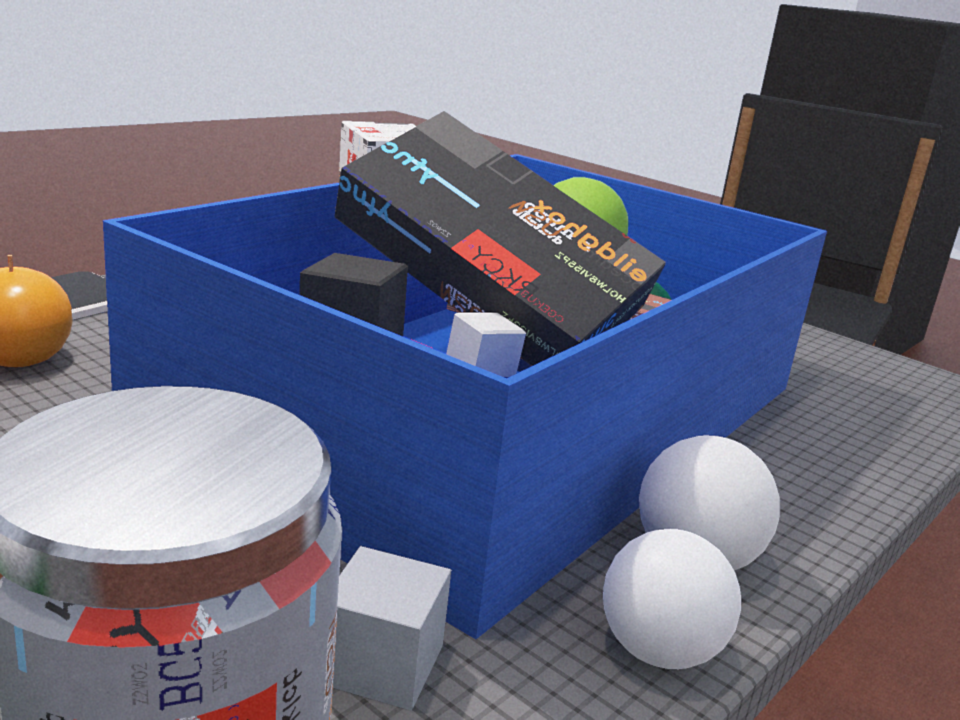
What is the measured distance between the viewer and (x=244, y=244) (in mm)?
564

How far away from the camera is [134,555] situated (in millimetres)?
189

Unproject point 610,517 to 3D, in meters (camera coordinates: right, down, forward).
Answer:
(0.067, 0.081, 0.483)

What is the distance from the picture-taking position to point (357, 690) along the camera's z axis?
0.362m

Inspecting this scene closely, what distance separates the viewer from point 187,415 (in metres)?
0.243

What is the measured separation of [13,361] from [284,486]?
42.6cm

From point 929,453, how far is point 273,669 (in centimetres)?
52.8

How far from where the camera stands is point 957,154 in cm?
282.3

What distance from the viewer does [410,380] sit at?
0.383 meters

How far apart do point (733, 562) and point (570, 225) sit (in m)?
0.207

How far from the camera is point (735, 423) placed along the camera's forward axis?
61.2 cm

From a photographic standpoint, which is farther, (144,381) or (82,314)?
(82,314)

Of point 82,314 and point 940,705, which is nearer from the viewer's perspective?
point 82,314

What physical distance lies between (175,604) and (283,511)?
2.9 centimetres

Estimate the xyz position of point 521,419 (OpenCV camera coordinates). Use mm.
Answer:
(16, 23, 369)

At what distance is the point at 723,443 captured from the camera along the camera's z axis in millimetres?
446

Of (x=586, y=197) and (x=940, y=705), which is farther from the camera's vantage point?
(x=940, y=705)
